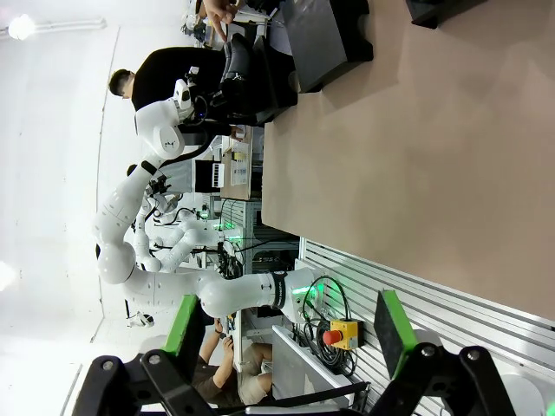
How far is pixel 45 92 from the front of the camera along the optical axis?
12.979 feet

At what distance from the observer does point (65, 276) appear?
421.0 cm

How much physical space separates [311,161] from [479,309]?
1.754 ft

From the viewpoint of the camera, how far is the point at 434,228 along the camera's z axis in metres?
0.415

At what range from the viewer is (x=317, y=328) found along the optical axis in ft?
3.130

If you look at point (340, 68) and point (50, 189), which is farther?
point (50, 189)

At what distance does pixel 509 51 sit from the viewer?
10.50 inches

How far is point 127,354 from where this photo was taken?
12.347ft

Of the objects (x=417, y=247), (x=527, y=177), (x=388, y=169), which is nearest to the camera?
(x=527, y=177)

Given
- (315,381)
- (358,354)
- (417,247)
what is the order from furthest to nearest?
(315,381) → (358,354) → (417,247)

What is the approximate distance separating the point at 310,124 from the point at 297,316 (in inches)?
24.67

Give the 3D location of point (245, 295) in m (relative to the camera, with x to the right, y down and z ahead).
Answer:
(-0.103, 0.256, 0.961)

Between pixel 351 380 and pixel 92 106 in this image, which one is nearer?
pixel 351 380

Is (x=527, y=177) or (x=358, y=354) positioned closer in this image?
(x=527, y=177)

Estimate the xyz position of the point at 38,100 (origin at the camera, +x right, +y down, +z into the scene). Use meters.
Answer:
(-4.037, -1.908, 3.920)

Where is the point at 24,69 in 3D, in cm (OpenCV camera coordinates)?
(-443.4, -252.6, 372.9)

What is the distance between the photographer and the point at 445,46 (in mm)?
368

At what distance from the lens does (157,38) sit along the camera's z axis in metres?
4.648

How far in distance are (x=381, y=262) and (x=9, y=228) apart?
5689 mm

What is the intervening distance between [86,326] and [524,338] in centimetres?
557.0

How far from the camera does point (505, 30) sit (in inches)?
10.41

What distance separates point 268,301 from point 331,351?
266mm

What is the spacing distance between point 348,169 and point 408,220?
21.0 centimetres
